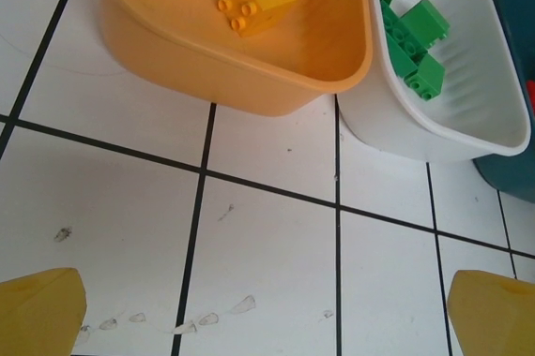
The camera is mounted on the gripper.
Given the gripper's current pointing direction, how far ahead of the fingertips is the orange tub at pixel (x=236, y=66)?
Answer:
11.3 cm
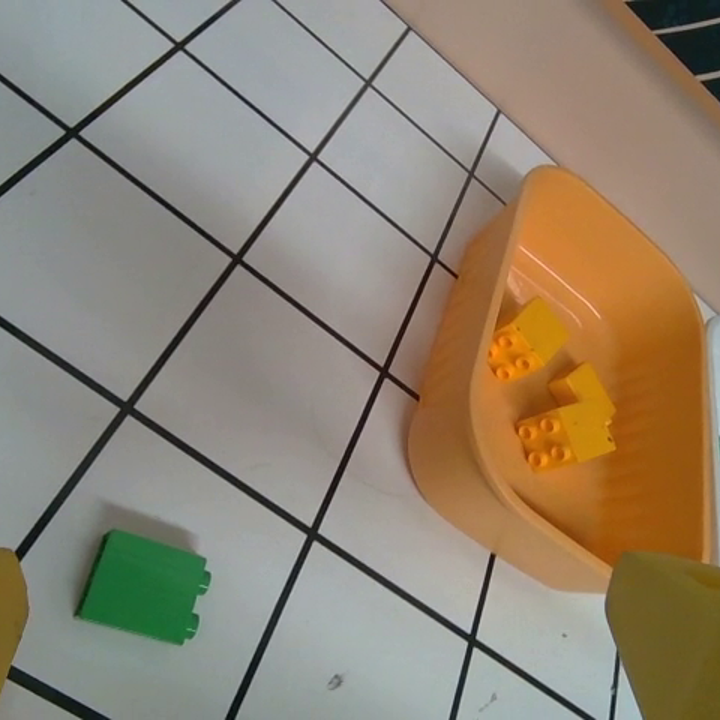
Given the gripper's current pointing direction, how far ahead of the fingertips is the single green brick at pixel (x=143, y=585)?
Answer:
8.6 cm
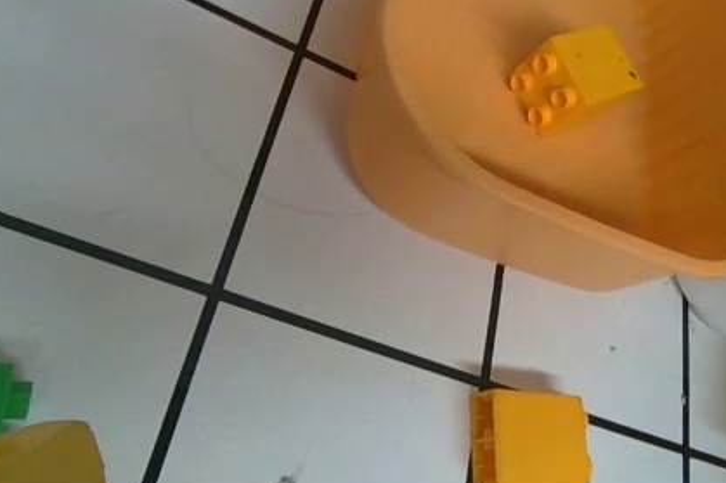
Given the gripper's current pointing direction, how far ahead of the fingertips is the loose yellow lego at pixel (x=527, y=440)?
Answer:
10.1 cm
